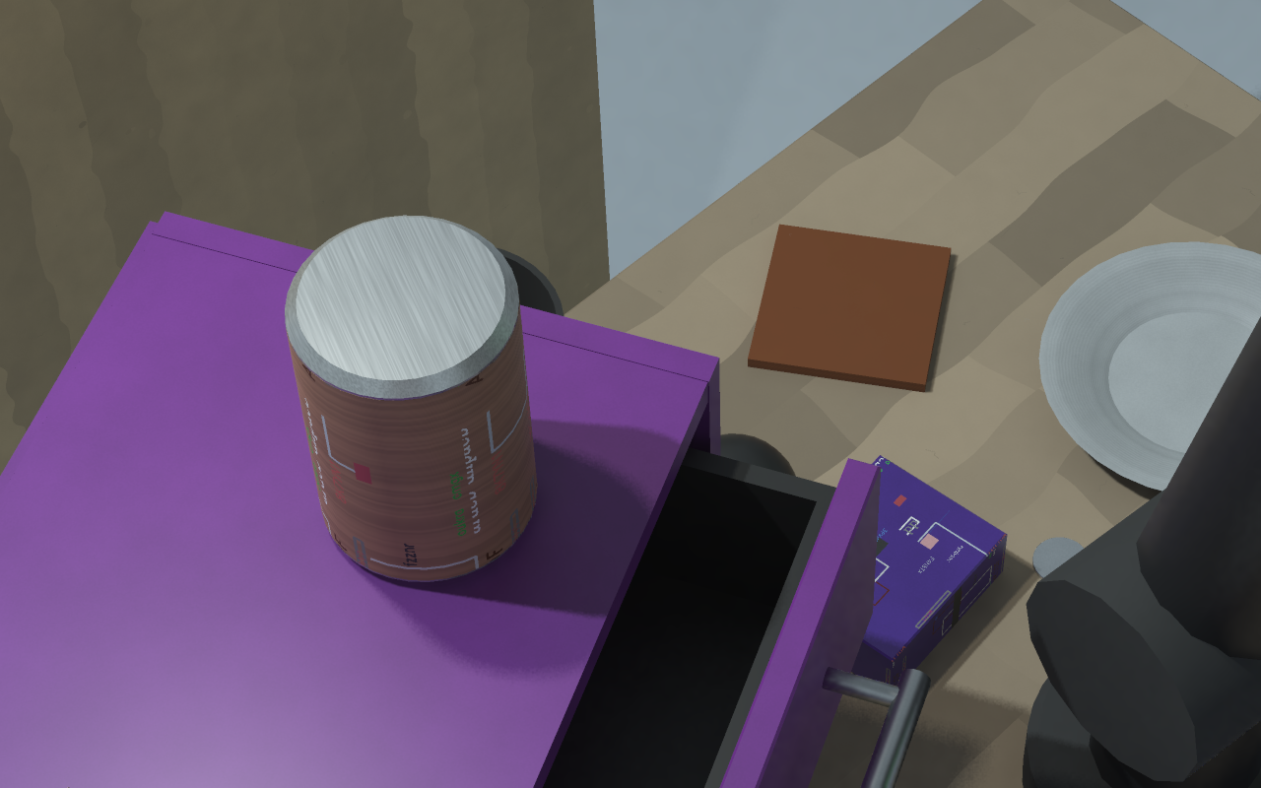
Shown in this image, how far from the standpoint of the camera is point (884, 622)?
125.9cm

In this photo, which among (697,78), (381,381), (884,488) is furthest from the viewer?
(697,78)

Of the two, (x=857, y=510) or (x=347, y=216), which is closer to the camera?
(x=857, y=510)

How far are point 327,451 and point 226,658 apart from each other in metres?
0.08

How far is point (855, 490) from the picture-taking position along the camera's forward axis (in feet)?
3.51

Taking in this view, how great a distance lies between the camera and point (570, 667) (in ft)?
3.33

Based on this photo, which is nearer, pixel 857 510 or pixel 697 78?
pixel 857 510

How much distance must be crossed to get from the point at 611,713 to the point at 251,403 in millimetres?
175

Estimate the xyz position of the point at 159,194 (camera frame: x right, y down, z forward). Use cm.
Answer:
(-26.5, -11.2, 173.2)

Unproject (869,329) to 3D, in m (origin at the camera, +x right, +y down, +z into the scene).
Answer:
(0.107, -0.029, 1.380)

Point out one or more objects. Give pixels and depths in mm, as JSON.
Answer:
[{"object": "can", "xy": [414, 396], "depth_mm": 950}]

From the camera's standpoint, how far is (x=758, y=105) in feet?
8.27

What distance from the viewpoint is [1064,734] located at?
121.8cm

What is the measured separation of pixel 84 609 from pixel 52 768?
0.201 ft

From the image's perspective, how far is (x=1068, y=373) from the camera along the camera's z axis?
1353 mm

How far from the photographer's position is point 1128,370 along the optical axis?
1363 mm

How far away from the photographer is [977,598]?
1.30 metres

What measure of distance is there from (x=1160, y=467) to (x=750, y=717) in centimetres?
36.7
